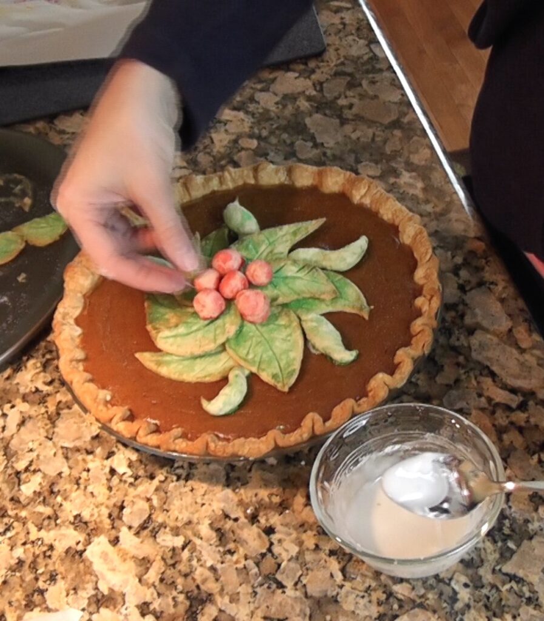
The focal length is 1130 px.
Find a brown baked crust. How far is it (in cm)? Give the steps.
Location: (313, 421)
Endpoints: (74, 393), (432, 247)
Apparent size = sqrt((432 - 74)**2 + (393 - 247)**2) = 387 px
Physical size ~ 25.0 cm
Distance from the camera = focal length * physical size / apparent size = 1130 * 25.0 / 387 = 73.0 cm
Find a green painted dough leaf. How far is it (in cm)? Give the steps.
Location: (188, 365)
Endpoints: (134, 355), (232, 367)
Apparent size = sqrt((232 - 134)**2 + (367 - 355)**2) = 99 px
Physical size ~ 6.3 cm
Distance from the camera = focal length * physical size / apparent size = 1130 * 6.3 / 99 = 71.9 cm
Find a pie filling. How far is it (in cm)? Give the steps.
Location: (315, 374)
Endpoints: (96, 384), (414, 265)
Apparent size = sqrt((414 - 96)**2 + (384 - 265)**2) = 340 px
Physical size ~ 22.0 cm
Distance from the camera = focal length * physical size / apparent size = 1130 * 22.0 / 340 = 73.1 cm
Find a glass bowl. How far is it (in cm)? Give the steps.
Location: (392, 520)
Endpoints: (312, 475), (501, 503)
Apparent size = sqrt((501 - 312)**2 + (503 - 475)**2) = 191 px
Physical size ~ 10.9 cm
Distance from the camera = focal length * physical size / apparent size = 1130 * 10.9 / 191 = 64.5 cm
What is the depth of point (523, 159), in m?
0.637
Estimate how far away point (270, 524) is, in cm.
67.4
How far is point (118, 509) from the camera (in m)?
0.691
